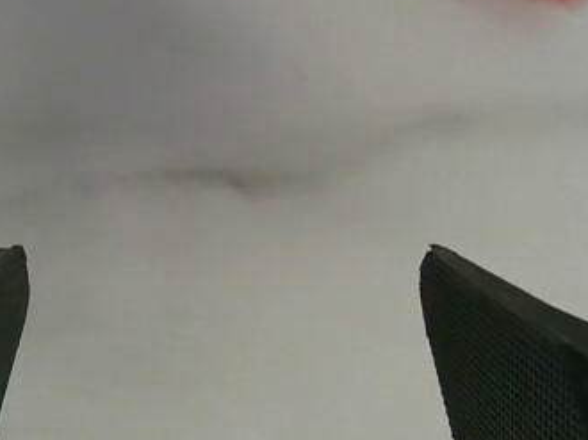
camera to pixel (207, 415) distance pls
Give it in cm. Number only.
21.8
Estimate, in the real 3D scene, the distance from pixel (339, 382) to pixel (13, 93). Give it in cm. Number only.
13.8
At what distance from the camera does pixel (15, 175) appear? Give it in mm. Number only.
195
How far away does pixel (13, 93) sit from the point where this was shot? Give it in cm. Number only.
19.5
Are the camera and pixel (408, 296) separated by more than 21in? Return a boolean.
False
